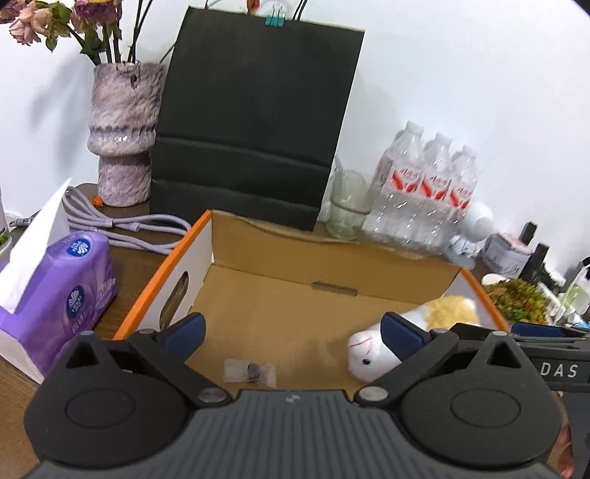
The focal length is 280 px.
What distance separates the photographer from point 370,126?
0.441 metres

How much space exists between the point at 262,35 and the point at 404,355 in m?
0.384

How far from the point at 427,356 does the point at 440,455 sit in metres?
0.043

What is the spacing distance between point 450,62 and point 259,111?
373 mm

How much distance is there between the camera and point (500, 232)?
0.536 meters

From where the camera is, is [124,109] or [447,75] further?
[447,75]

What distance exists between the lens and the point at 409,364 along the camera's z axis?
0.238 feet

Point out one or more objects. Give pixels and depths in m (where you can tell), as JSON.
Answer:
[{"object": "black paper bag", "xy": [254, 122], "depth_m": 0.337}, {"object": "purple tissue pack", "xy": [55, 295]}]

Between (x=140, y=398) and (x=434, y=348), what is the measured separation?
89 millimetres

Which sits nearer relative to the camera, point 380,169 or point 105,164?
point 105,164

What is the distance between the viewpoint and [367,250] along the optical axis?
31.5cm

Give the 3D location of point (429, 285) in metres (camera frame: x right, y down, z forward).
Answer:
(0.183, 0.052, 0.339)

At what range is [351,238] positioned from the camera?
48.5 cm

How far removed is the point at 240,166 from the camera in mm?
364

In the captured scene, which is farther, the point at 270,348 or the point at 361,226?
the point at 361,226

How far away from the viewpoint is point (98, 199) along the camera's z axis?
0.382 metres

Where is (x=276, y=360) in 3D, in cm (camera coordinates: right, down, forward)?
(-1.6, 10.0, 23.0)

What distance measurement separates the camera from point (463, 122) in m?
0.421
